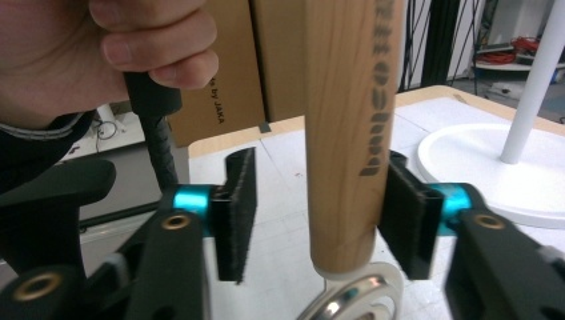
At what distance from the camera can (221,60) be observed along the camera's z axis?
174.5 cm

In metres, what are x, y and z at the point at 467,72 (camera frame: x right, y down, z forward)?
(1.679, -0.789, 2.612)

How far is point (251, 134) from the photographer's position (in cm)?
56.1

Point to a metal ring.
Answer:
(357, 296)

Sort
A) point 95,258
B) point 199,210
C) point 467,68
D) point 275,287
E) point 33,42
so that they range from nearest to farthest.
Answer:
point 199,210 → point 33,42 → point 275,287 → point 95,258 → point 467,68

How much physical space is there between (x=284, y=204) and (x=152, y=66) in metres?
0.244

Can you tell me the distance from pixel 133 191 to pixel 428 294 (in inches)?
65.73

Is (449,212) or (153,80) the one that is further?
(153,80)

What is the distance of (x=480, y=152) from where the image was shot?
37.8 centimetres

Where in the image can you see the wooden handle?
(349, 126)

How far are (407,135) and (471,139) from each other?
3.43 inches

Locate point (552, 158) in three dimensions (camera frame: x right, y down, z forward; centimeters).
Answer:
(32.9, -0.2, 35.1)

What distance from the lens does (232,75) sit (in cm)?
180.5

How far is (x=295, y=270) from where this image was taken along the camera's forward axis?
26.8cm

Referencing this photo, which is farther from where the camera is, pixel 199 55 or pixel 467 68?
pixel 467 68

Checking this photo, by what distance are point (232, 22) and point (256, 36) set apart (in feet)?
0.563

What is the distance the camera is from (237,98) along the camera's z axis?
6.206 ft

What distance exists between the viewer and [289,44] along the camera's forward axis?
176.4 centimetres

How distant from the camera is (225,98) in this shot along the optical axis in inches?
73.49
